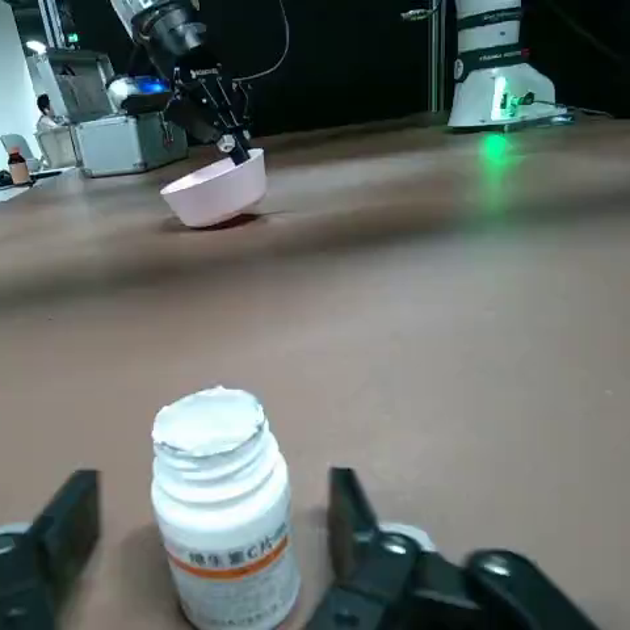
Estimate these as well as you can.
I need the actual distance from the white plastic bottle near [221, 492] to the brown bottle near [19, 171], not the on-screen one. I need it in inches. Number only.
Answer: 55.4
